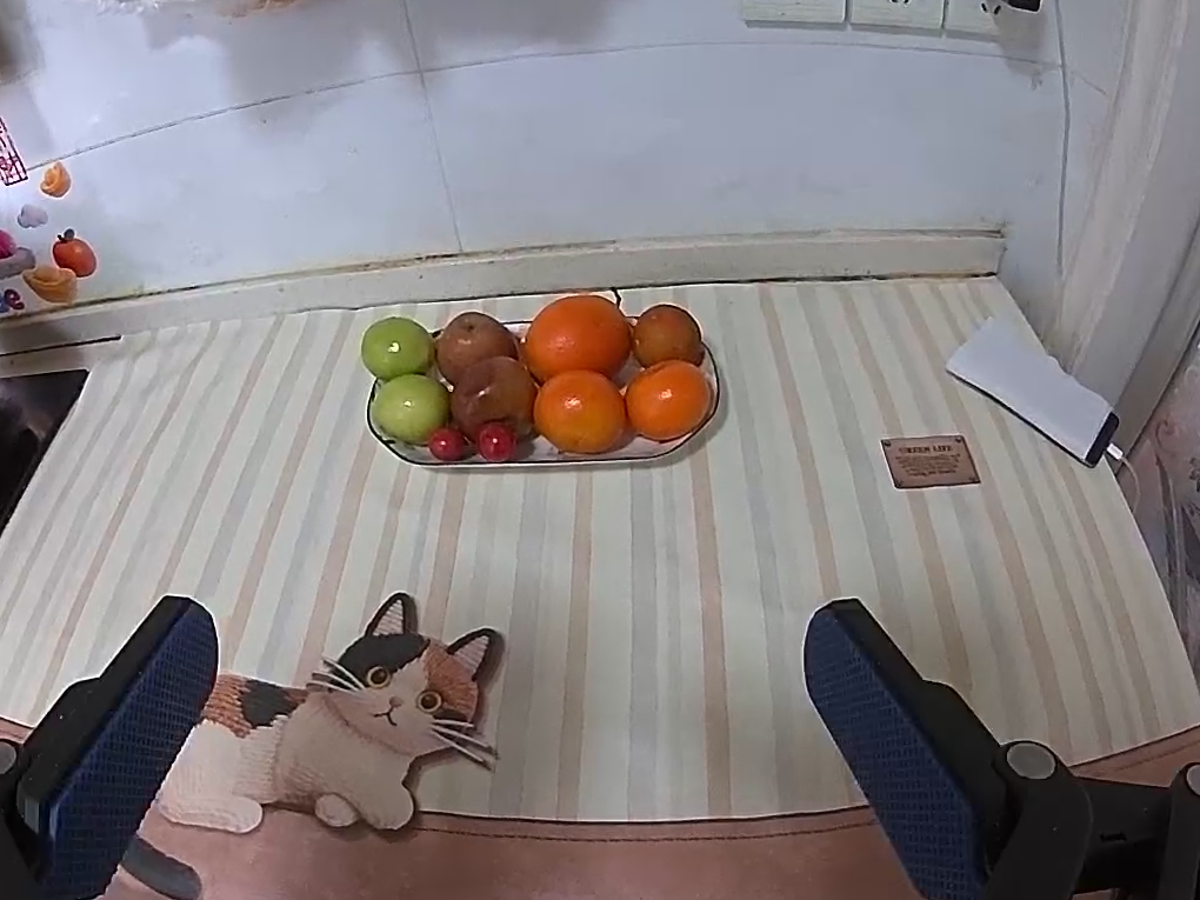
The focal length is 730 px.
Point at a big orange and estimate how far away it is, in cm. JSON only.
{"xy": [581, 328], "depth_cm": 53.8}
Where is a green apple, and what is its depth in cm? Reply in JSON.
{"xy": [405, 408], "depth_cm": 54.1}
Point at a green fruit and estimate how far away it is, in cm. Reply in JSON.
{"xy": [398, 345], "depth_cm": 57.0}
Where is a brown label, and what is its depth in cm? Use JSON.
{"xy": [921, 461], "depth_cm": 49.0}
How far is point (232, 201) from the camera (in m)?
0.666
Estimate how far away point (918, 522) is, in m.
0.454
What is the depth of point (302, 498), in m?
0.563
